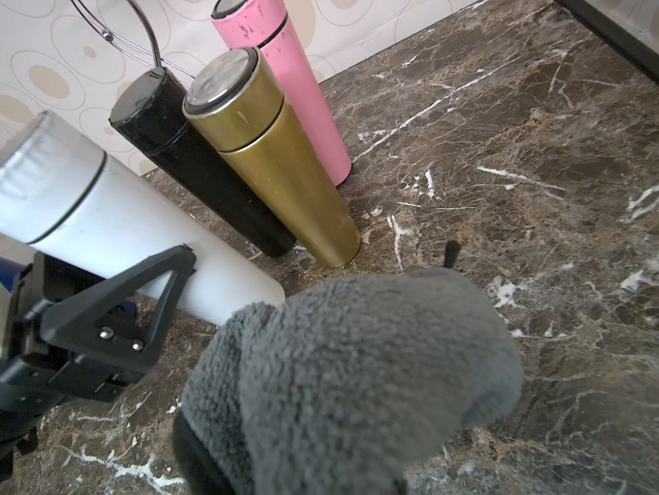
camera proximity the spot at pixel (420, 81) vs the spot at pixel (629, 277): The spot at pixel (629, 277).
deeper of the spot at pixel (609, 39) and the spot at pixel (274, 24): The spot at pixel (609, 39).
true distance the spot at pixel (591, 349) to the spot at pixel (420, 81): 376 mm.
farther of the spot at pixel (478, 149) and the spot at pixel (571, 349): The spot at pixel (478, 149).
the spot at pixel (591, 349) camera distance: 222 mm.
